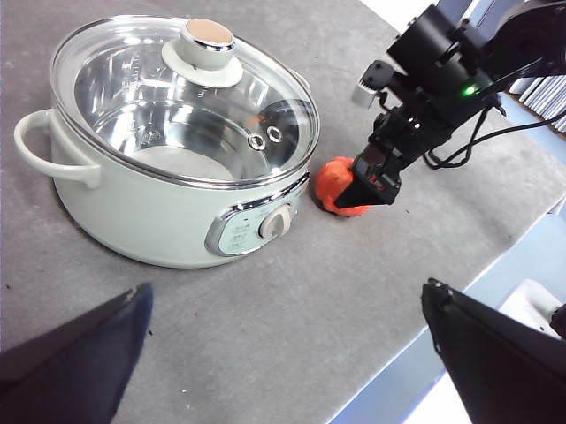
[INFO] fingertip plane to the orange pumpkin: 37.1 cm
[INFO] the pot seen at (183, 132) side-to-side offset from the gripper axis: left: 13.0 cm
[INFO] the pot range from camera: 49.2 cm
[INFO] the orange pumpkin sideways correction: right: 5.7 cm
